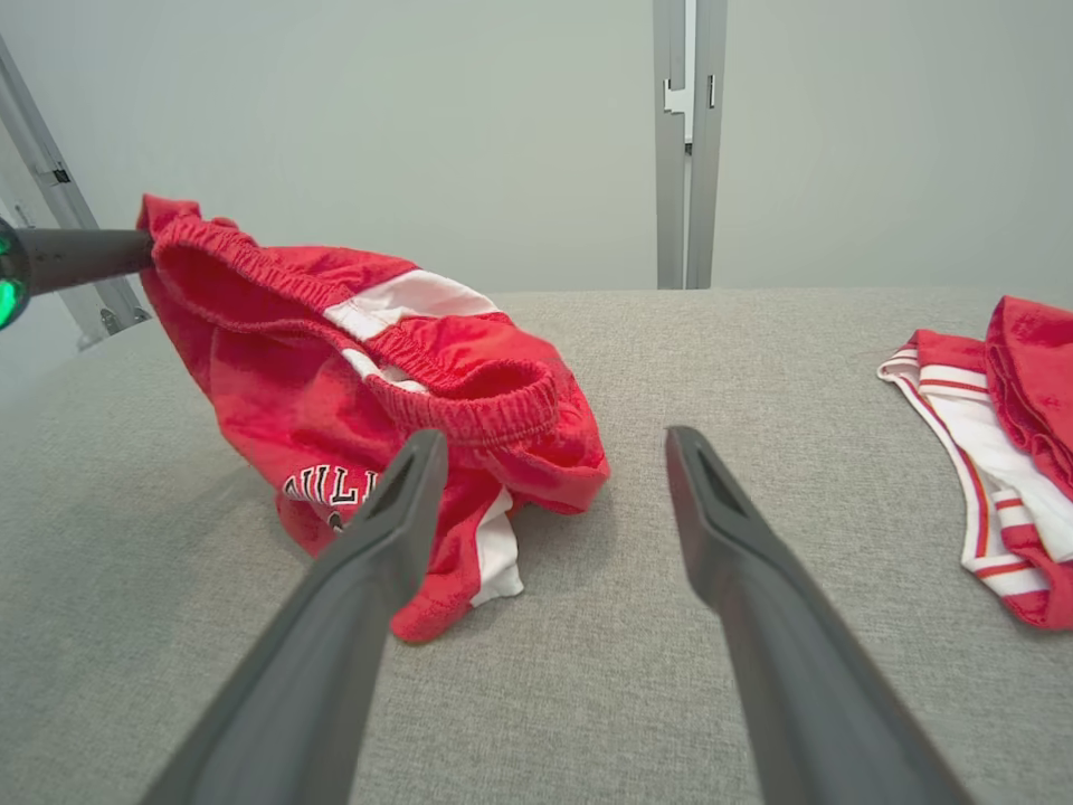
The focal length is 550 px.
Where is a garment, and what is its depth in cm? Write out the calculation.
Location: (344, 350)
Edges: (260, 471), (442, 277)
Span in the image = sqrt((442 - 260)^2 + (471 - 277)^2) = 266 px
Actual span: about 12.0 cm
Distance = focal length * actual span / span in the image = 550 * 12.0 / 266 = 24.8 cm
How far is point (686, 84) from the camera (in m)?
0.65
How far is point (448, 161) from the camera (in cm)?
75.8
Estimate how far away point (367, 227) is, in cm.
84.1
